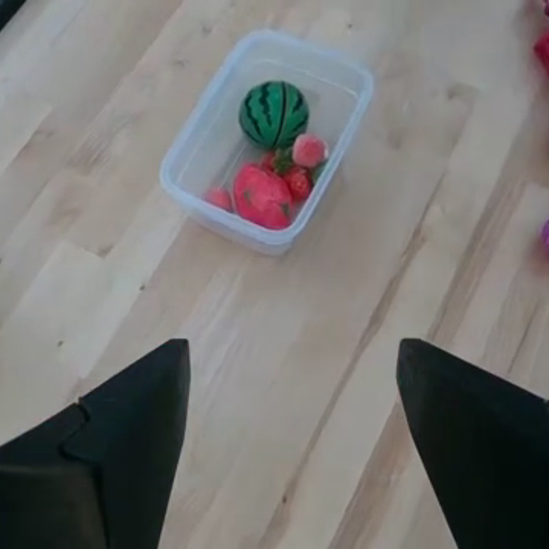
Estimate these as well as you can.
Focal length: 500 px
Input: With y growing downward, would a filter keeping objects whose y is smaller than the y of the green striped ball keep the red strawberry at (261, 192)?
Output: No
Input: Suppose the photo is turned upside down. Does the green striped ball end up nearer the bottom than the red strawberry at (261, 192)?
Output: Yes
